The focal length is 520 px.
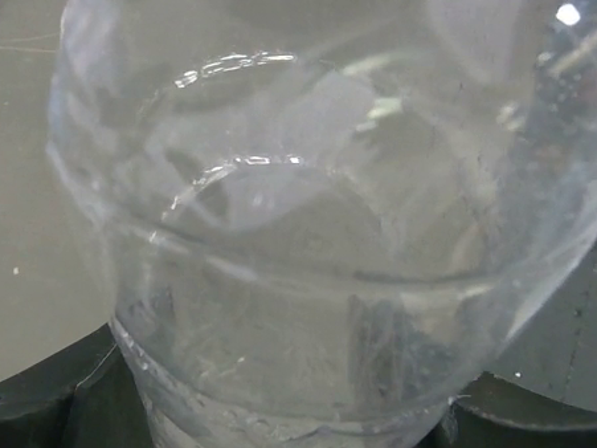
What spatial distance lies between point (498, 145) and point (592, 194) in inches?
2.80

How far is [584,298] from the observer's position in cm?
33.6

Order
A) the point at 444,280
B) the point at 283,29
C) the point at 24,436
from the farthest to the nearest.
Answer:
the point at 283,29 > the point at 444,280 > the point at 24,436

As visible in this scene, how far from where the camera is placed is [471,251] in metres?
0.338

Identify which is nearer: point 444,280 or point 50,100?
point 444,280

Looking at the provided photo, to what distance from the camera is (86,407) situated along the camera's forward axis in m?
0.076

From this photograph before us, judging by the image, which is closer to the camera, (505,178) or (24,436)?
(24,436)

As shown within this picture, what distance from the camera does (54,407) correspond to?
6.7 centimetres

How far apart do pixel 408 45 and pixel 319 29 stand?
64 mm

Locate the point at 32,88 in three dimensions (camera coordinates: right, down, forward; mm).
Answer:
(-191, -98, 358)

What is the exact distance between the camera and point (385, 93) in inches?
14.02

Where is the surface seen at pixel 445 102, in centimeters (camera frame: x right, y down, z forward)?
(9.9, -8.2, 36.3)

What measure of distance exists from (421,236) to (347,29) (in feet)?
0.494

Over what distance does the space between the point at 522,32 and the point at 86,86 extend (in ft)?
1.023

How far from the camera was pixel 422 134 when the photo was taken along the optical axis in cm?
35.1

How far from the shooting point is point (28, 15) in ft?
1.226

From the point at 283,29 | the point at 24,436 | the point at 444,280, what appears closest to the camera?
the point at 24,436

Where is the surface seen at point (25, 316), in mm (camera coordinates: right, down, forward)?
(-175, 59, 316)

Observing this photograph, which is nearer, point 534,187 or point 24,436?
point 24,436

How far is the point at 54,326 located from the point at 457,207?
0.882 feet

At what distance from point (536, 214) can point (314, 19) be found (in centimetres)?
19.8

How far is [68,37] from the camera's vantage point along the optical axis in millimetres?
361

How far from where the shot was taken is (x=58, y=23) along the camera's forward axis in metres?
0.373
